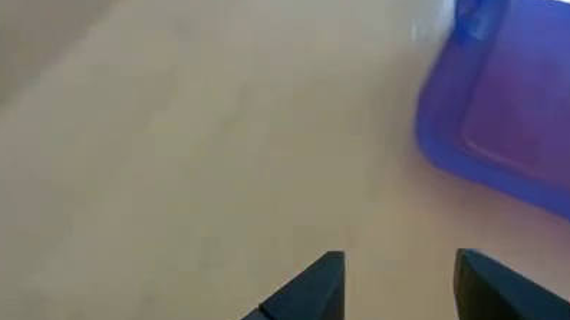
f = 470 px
Distance of the surface at (407, 151) from the lens (meters)?
around 0.196 m
Estimate how far from the lens the surface at (117, 40) is. In meters, please.
around 0.212 m
Between the surface at (335, 88) and the surface at (117, 40), how far is it (meters)?
around 0.096 m
Tell me: the surface at (241, 306) or the surface at (335, 88), which is nearer the camera?
the surface at (241, 306)
Depth of the surface at (154, 223) from the viewer (meters)?
around 0.166 m
How far does the camera sit from the surface at (378, 115) (meters)?
around 0.205 m
Let me know whether the surface at (112, 314) is farther from the camera than 0.066 m.
yes
Say how far the surface at (407, 151) is from the surface at (241, 306). In meters, please.
around 0.095 m
